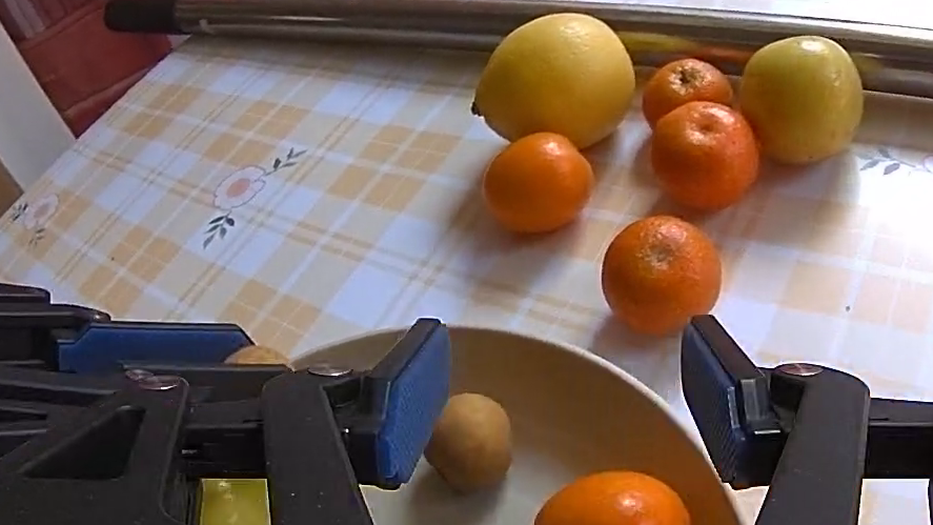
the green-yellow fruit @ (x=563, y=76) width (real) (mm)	59
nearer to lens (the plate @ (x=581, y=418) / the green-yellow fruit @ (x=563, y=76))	plate
